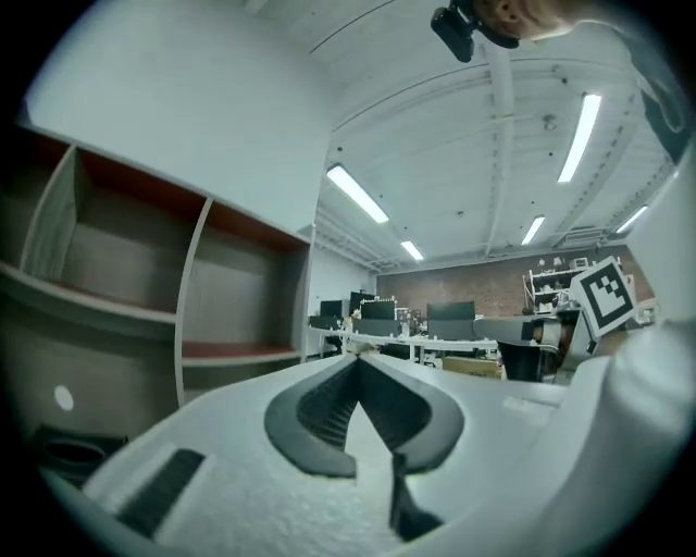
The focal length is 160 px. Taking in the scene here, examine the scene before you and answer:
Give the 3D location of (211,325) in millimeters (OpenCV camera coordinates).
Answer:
(-313, 109, 294)

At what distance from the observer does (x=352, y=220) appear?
3079 millimetres

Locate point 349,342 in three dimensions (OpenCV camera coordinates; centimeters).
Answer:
(-3.3, 108.4, 262.4)

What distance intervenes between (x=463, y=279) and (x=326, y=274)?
3.734 meters

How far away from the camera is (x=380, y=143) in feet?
4.939

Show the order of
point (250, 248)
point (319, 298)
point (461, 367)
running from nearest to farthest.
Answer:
1. point (250, 248)
2. point (461, 367)
3. point (319, 298)

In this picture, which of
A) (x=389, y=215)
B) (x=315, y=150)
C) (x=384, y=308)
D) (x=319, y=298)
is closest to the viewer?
(x=315, y=150)

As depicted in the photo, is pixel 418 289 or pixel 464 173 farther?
pixel 418 289

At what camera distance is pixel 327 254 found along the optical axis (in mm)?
4128

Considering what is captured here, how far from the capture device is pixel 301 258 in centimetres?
42.5

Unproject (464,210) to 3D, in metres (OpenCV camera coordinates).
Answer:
(2.025, -1.193, 2.486)

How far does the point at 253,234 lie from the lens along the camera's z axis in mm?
363

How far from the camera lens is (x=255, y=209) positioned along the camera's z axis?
418mm

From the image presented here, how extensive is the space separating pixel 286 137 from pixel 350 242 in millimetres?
3430

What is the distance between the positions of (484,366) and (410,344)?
3.037 feet

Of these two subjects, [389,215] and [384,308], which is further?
[389,215]

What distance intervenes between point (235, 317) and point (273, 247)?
209mm

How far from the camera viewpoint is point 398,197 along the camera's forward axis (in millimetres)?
2387

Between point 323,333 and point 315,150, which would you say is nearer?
point 315,150

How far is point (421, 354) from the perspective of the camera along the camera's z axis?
224.9cm

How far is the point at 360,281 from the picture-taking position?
5034 millimetres

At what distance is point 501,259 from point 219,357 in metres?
5.444

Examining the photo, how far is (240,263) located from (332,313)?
279.3cm
